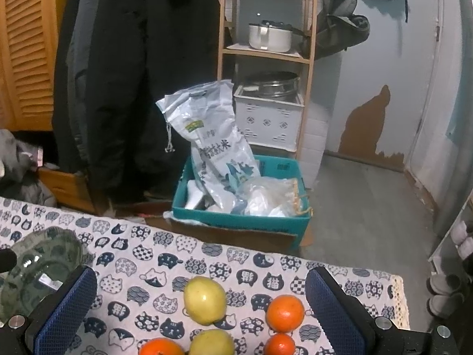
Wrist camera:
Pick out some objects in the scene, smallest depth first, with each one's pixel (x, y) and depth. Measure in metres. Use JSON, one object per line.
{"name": "orange fruit", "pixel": [285, 313], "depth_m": 0.347}
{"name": "white plastic rice bag", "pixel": [203, 114], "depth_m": 0.641}
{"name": "white cooking pot", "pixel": [272, 36], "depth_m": 0.647}
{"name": "white plastic basket", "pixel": [271, 123], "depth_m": 0.755}
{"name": "teal plastic crate", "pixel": [277, 167], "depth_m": 0.786}

